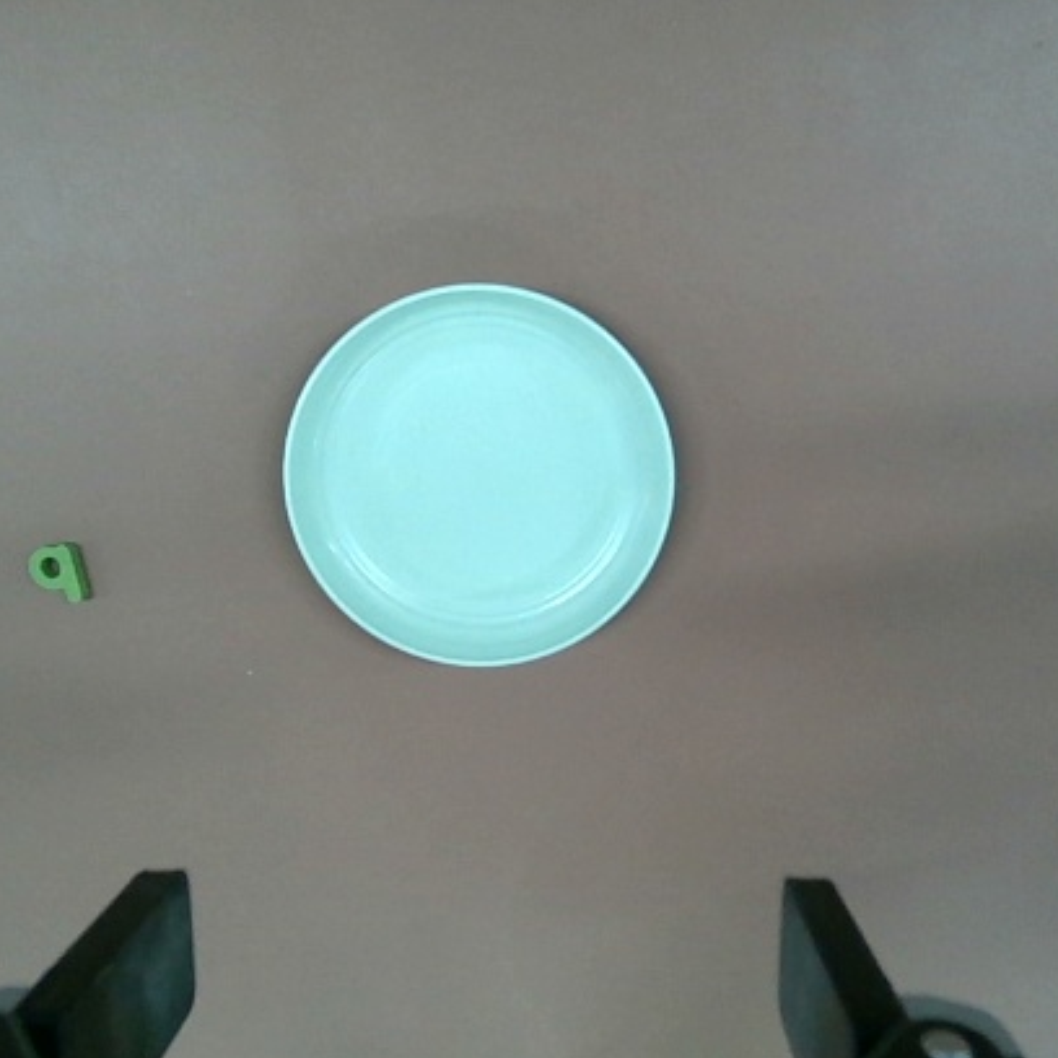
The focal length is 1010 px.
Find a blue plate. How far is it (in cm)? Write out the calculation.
Location: (478, 452)
Endpoints: (283, 475), (672, 475)
Size in pixels = 672 - 283 = 389 px
Real size ≈ 19.8 cm
Distance = focal length * real size / size in pixels = 1010 * 19.8 / 389 = 51.4 cm
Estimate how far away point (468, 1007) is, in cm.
61.8
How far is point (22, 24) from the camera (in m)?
0.47
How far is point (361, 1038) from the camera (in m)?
0.62
